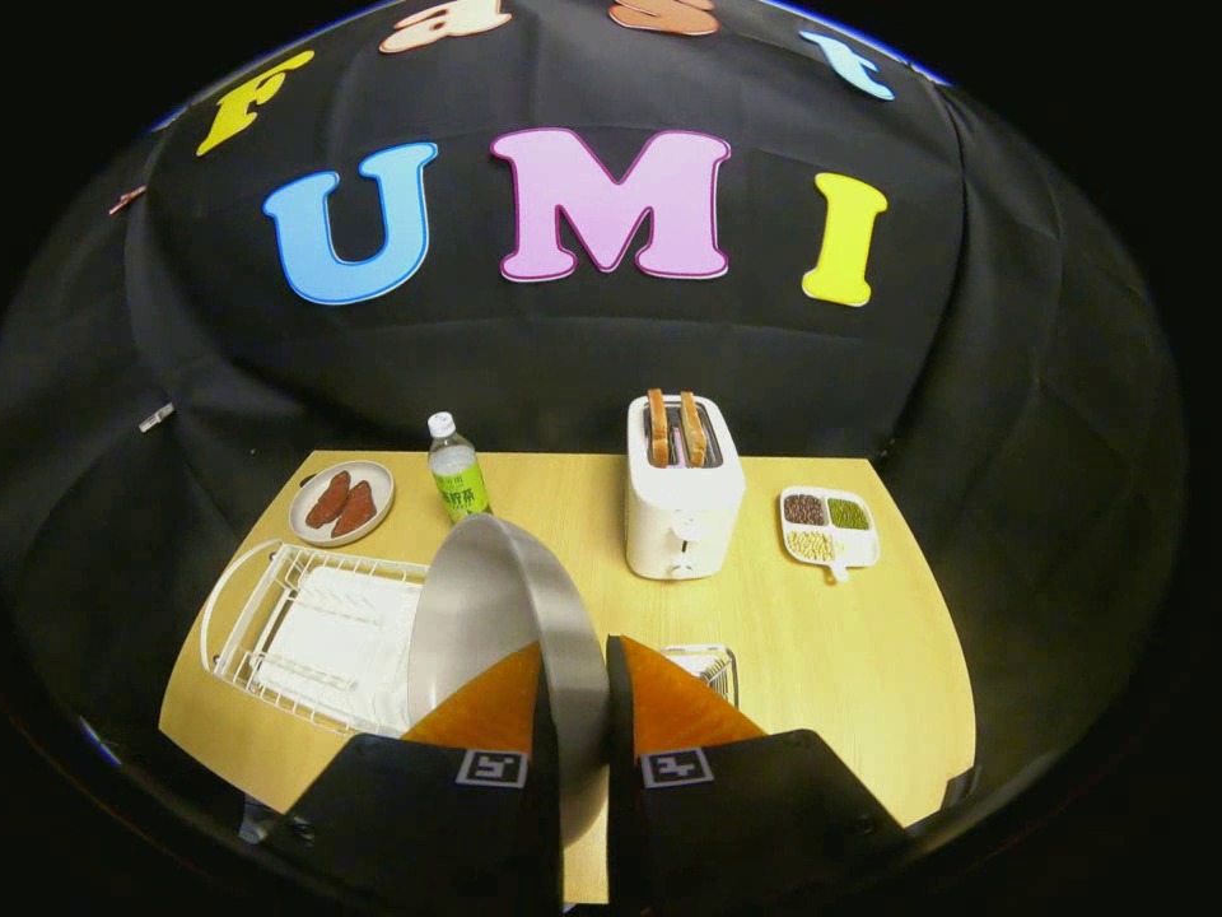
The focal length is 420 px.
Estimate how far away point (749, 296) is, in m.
0.586
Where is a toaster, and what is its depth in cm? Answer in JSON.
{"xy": [684, 503], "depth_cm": 39.1}
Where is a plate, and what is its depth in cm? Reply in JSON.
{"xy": [497, 611], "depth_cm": 22.0}
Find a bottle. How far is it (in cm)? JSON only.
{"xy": [456, 471], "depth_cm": 45.3}
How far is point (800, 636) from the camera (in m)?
0.400
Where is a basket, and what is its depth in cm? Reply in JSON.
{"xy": [704, 665], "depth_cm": 34.0}
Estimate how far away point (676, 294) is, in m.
0.584
